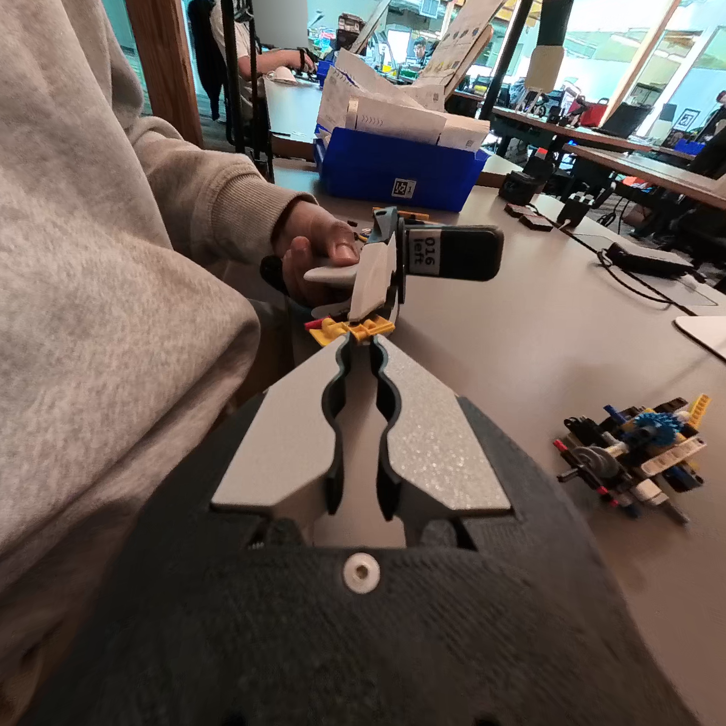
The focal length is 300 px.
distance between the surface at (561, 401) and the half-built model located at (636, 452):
8 cm
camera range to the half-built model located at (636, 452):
20 cm
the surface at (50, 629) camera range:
12 cm
